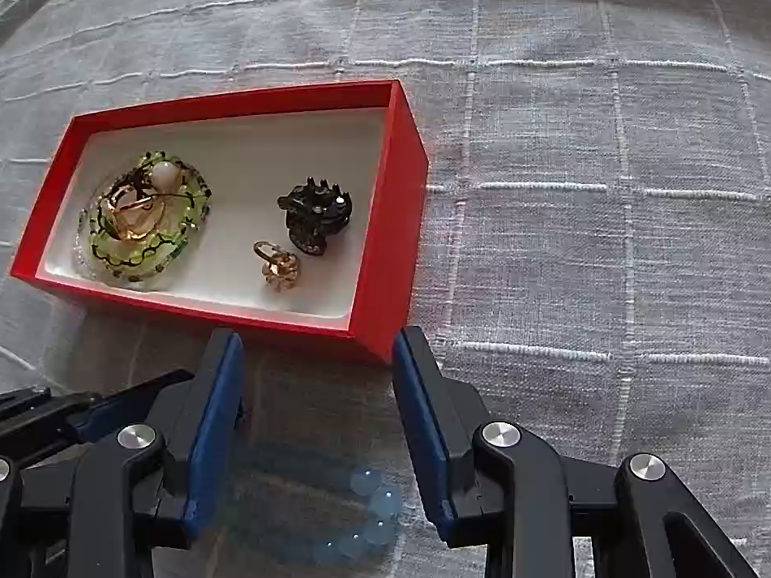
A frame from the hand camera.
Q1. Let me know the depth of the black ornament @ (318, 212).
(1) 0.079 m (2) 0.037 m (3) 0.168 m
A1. (3)

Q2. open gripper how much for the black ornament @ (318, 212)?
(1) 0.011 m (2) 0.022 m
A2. (2)

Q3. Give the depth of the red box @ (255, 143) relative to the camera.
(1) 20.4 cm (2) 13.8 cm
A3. (1)

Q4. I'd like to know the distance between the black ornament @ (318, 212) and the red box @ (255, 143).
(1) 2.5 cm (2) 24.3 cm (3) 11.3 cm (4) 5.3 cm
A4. (4)

